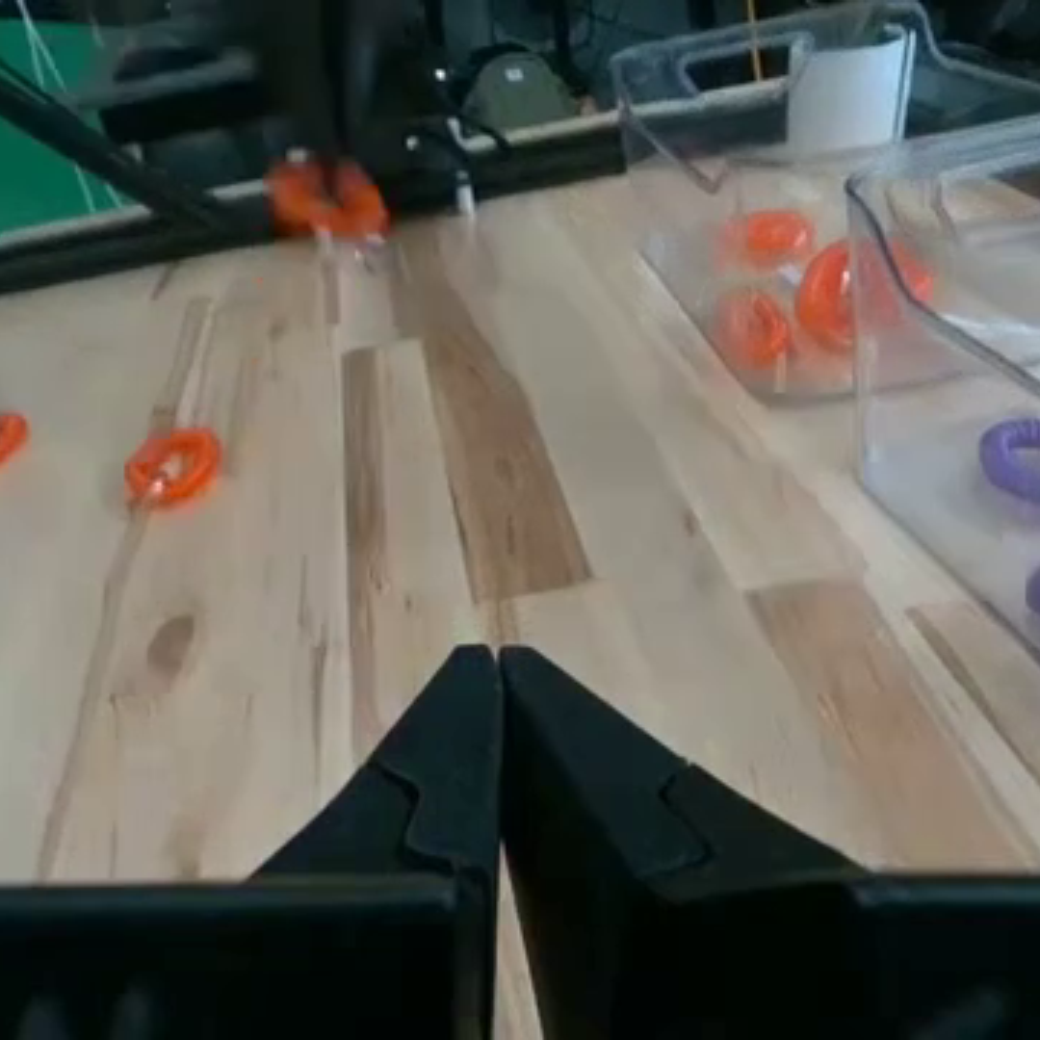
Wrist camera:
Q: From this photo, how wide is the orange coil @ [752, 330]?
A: ~3.1 centimetres
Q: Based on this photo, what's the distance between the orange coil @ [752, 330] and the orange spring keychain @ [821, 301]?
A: ~3.3 centimetres
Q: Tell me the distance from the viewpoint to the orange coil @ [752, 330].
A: ~43.5 centimetres
